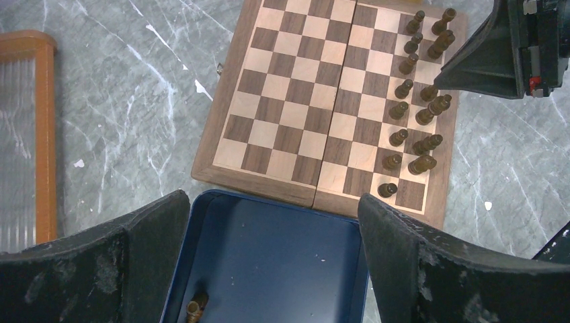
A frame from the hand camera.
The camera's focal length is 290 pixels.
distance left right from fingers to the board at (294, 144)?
Right: 1.6cm
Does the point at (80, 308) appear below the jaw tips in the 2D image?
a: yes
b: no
a
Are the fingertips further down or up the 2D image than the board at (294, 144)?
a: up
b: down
b
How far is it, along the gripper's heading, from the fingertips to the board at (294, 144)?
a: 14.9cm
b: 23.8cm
a
